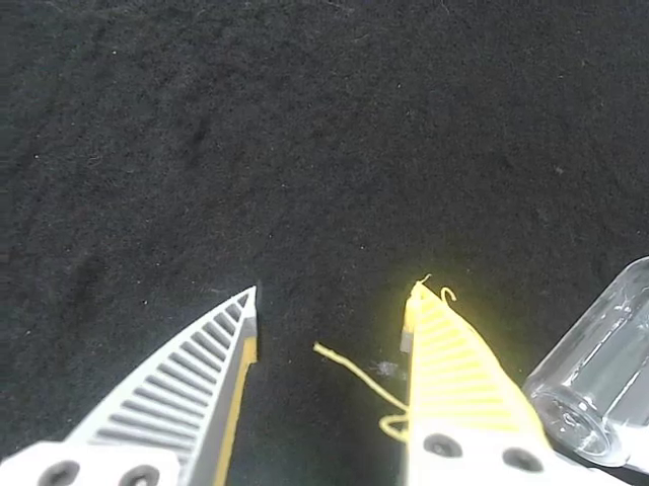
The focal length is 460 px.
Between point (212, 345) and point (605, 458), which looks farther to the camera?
point (605, 458)

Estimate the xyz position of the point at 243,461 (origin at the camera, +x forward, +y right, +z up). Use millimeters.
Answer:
(168, -25, -82)

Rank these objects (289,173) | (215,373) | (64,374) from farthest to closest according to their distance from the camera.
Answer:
(289,173) > (64,374) > (215,373)

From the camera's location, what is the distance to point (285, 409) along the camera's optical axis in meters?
0.176

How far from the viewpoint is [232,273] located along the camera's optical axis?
0.186 m

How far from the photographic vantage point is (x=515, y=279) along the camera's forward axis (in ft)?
0.678

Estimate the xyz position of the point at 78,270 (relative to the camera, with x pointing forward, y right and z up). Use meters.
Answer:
(0.176, -0.089, -0.013)

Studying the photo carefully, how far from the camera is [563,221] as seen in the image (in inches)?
8.67

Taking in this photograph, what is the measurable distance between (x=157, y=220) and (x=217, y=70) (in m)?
0.076

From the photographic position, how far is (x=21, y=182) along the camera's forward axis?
7.14 inches

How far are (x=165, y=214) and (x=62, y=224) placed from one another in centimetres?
3.8

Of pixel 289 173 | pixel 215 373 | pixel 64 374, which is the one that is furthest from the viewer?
pixel 289 173

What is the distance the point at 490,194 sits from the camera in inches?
8.56

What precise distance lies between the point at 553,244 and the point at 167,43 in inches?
7.86

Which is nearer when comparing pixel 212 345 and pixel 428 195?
pixel 212 345

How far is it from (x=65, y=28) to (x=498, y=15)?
21.6cm

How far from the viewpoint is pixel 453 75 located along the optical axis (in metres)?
0.233

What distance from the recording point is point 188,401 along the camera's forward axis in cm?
8.7

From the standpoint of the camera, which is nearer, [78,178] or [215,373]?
[215,373]

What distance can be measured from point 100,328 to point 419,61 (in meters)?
0.189

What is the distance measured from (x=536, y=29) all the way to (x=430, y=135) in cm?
9.8

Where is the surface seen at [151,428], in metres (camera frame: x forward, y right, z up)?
(0.080, -0.028, -0.033)

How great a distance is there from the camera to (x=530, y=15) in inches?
10.06
